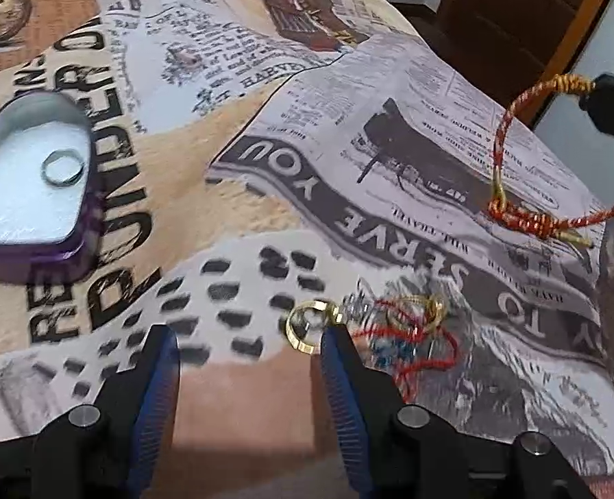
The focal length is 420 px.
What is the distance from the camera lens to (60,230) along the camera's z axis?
156 mm

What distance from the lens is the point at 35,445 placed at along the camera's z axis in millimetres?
61

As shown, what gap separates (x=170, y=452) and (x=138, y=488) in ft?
0.157

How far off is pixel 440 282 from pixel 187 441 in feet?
0.391

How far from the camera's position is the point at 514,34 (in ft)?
5.267

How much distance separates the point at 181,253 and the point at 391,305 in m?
0.085

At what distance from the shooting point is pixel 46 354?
148mm

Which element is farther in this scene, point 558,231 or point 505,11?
point 505,11

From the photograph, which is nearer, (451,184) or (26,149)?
(26,149)

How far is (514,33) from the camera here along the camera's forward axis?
5.263 feet

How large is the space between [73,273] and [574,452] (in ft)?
0.726

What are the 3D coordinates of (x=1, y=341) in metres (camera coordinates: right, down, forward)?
(-0.131, 0.042, 0.144)

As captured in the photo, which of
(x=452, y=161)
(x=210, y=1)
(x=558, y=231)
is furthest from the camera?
(x=210, y=1)

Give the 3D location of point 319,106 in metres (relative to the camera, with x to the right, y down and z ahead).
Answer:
(0.008, -0.079, 0.225)

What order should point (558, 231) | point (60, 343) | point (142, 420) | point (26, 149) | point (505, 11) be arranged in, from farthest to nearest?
point (505, 11) > point (558, 231) > point (26, 149) > point (60, 343) > point (142, 420)

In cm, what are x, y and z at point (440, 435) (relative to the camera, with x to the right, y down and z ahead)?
(2.7, 3.7, 7.6)

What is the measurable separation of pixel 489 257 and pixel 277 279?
0.108 m

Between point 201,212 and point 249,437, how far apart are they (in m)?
0.097

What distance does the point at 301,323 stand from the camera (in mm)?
151

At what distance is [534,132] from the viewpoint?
3.857ft

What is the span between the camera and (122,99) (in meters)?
0.233

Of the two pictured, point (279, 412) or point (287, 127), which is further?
point (287, 127)

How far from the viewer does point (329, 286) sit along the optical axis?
166 mm
